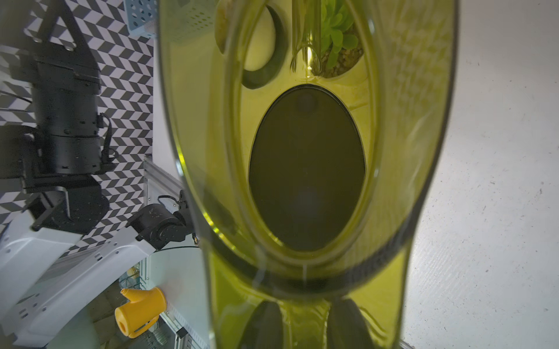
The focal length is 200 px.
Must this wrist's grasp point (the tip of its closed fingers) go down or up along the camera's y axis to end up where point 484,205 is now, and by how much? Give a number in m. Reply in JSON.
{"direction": "up", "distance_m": 0.024}

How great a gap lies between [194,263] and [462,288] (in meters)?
0.633

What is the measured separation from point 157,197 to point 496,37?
82.2cm

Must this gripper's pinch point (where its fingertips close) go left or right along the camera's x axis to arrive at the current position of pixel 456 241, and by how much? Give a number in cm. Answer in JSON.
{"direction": "right", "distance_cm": 22.1}

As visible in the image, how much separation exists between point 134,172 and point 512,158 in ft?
2.872

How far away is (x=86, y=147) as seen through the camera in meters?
0.276

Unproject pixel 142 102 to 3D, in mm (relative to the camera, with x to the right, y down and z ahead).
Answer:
(-438, -216, 565)

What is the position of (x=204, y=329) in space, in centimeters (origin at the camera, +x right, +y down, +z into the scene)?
(-29.0, 44.6, 63.2)

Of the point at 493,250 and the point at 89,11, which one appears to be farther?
the point at 89,11

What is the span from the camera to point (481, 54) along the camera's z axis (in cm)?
22.9

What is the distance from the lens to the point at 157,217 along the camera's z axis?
16.55 inches

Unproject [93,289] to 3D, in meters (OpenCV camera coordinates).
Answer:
(-0.372, 0.185, 0.362)

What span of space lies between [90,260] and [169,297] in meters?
0.448

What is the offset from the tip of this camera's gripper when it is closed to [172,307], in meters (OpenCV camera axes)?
(-0.448, 0.378, 0.621)

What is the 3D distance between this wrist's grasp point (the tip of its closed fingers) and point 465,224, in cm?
28.2

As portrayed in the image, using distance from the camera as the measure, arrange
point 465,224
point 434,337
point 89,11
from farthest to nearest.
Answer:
point 89,11
point 434,337
point 465,224

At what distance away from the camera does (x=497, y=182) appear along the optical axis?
241 mm

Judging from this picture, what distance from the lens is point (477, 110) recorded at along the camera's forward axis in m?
0.239

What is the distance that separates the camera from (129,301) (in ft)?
2.231

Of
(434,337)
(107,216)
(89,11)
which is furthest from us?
(107,216)

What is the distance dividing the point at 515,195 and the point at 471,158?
0.061 m

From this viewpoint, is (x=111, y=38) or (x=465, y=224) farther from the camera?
(x=111, y=38)

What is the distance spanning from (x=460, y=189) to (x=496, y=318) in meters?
0.172

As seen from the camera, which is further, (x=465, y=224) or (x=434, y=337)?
(x=434, y=337)

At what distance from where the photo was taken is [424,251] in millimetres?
291

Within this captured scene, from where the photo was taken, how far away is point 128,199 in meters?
0.656

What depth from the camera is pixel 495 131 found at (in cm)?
23.4
